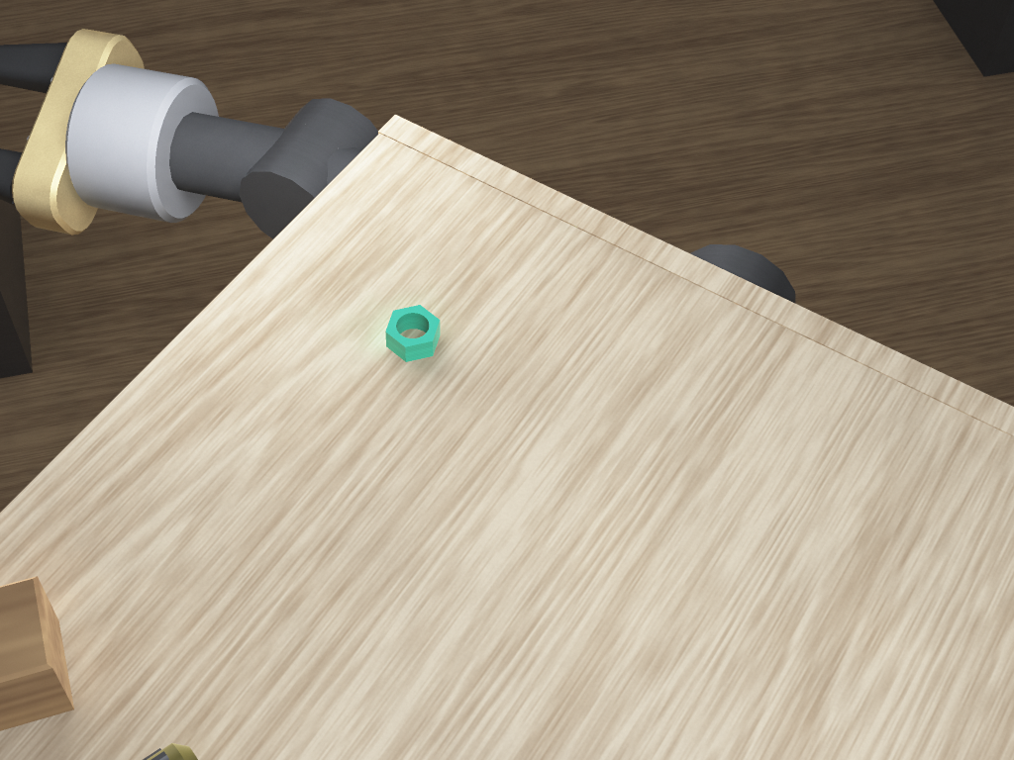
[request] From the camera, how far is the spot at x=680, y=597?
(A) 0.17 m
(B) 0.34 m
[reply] (B)
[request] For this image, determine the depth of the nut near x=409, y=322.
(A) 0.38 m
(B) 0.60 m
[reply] (A)
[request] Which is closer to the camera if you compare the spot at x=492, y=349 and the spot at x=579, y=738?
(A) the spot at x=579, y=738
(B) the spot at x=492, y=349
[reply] (A)
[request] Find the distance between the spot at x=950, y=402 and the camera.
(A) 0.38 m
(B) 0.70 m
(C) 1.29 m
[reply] (A)
